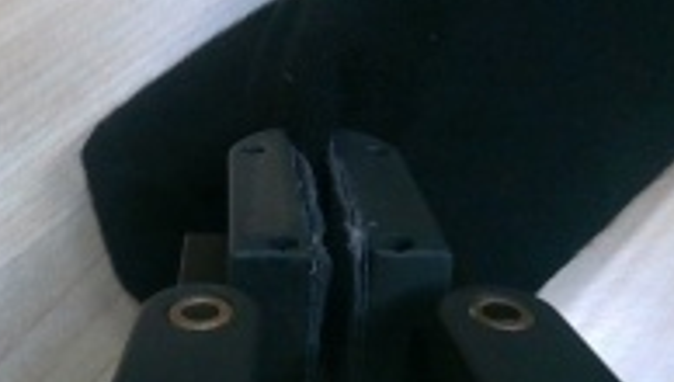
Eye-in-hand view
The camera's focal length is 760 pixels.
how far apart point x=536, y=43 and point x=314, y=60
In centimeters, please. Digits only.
6.2

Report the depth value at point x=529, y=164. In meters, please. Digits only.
0.165

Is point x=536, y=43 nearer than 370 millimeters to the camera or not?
yes

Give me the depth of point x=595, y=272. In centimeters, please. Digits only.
16.4

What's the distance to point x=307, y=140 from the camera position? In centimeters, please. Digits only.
12.3

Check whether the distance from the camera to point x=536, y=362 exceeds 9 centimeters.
no

